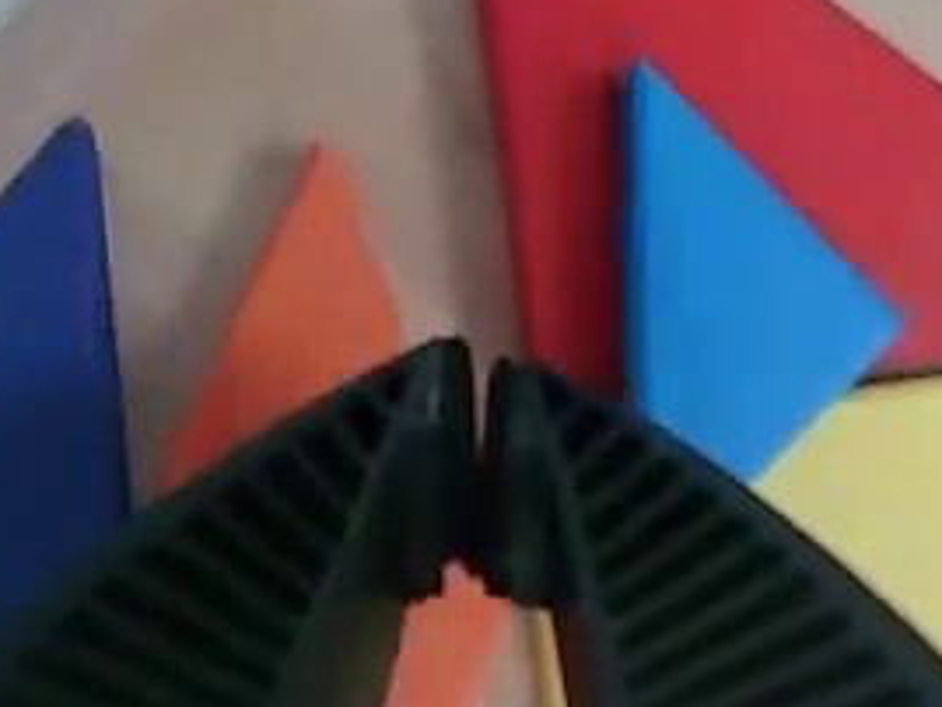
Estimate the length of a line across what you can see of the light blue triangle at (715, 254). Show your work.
Physical size: about 2.1 cm
Opposite edges: (624, 347), (779, 190)
Apparent size = sqrt((779 - 624)^2 + (347 - 190)^2) = 221 px
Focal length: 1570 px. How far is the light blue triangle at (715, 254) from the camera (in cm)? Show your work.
Depth = focal length * physical size / apparent size = 1570 * 2.1 / 221 = 14.9 cm
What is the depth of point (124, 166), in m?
0.151
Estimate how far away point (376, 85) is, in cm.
15.5
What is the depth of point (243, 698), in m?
0.088
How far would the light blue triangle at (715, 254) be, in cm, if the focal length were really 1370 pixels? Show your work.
Depth = focal length * physical size / apparent size = 1370 * 2.1 / 221 = 13.0 cm
